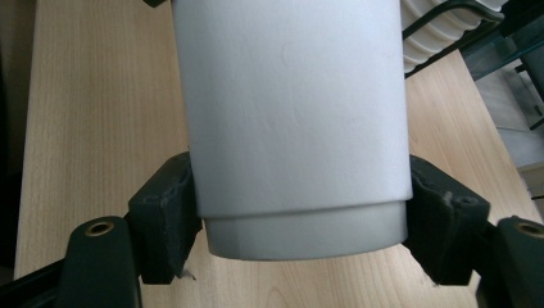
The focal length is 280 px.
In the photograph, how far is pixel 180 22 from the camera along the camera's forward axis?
0.074 metres

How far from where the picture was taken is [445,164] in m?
0.340

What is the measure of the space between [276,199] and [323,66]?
33mm

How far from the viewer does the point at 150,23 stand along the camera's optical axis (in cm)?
20.6

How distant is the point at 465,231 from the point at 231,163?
0.059m

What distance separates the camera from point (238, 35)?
0.215ft

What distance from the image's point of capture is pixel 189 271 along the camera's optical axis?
157mm

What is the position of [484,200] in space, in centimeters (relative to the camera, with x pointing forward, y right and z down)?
(6.7, 5.2, 1.1)

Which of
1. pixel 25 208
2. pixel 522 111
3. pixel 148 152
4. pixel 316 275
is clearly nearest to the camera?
pixel 25 208

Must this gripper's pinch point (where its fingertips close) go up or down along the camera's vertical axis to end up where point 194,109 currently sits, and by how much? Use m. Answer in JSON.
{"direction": "up", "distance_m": 0.018}

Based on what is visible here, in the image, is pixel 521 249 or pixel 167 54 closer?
pixel 521 249

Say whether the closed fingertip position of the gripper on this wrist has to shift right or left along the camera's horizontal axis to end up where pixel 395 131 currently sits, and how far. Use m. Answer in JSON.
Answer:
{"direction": "right", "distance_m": 0.024}

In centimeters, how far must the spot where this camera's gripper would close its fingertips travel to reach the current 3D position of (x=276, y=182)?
4.7

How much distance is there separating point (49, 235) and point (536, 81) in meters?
3.770

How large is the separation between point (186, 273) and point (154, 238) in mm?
102

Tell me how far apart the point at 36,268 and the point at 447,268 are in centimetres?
16.3

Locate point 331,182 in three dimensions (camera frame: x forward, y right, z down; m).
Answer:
(0.066, 0.014, 0.007)

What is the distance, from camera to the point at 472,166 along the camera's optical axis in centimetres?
37.4

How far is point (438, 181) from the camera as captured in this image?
7.7 centimetres

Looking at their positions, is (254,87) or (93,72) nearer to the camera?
(254,87)

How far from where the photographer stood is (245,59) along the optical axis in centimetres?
6.6

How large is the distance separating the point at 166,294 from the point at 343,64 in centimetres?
14.6

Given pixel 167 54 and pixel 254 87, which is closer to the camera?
pixel 254 87

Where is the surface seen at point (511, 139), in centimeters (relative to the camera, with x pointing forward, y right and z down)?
(235.9, 204.8, -12.3)

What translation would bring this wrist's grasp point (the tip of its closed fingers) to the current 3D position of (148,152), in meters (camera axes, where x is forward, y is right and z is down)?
(0.058, -0.084, -0.008)

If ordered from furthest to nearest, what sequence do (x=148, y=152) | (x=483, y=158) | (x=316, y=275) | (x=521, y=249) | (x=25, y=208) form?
(x=483, y=158) > (x=316, y=275) > (x=148, y=152) > (x=25, y=208) > (x=521, y=249)

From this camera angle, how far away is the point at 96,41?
0.180 m
